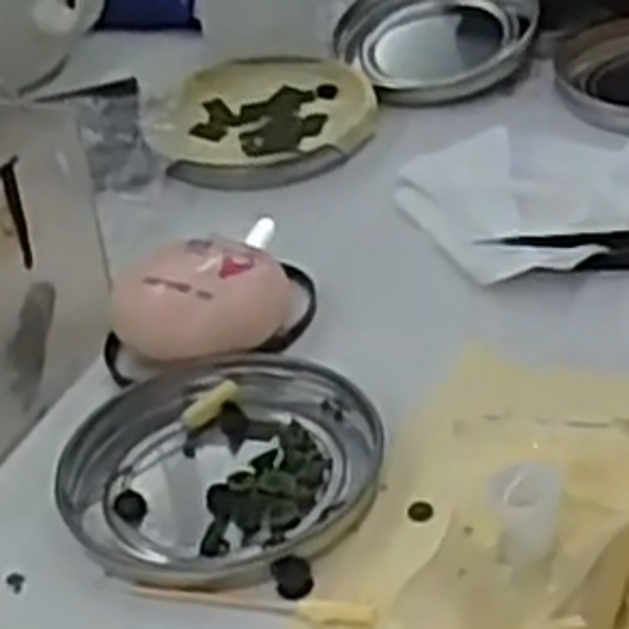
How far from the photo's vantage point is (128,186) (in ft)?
1.608

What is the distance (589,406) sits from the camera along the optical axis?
0.377 metres

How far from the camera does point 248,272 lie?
0.409m

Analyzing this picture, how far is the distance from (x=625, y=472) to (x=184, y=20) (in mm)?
355

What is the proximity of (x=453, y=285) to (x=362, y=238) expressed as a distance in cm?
4.1

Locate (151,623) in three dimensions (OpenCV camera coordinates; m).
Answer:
(-0.036, 0.070, 0.334)

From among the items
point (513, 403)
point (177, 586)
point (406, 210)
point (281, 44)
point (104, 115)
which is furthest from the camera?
point (281, 44)

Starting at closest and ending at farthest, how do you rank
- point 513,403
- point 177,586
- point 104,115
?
point 177,586 < point 513,403 < point 104,115

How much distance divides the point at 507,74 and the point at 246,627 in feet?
0.881

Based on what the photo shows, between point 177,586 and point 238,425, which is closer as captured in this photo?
point 177,586

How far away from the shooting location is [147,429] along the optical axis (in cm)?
39.3

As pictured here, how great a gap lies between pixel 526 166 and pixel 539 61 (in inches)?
3.25

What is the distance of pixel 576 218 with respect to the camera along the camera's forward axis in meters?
0.437

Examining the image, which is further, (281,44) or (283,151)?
(281,44)

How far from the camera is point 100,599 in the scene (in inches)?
13.54

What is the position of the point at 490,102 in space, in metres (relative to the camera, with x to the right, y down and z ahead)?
(0.063, -0.076, 0.519)

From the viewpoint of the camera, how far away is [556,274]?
420 millimetres

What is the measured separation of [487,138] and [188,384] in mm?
151

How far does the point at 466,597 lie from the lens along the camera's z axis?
28.6 centimetres

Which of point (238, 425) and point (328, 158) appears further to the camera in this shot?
point (328, 158)

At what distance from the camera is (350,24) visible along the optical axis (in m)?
0.572

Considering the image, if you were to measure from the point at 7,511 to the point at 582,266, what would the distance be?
17.5 centimetres

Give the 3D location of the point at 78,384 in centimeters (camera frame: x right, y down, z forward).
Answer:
(-6.4, 1.9, 40.9)
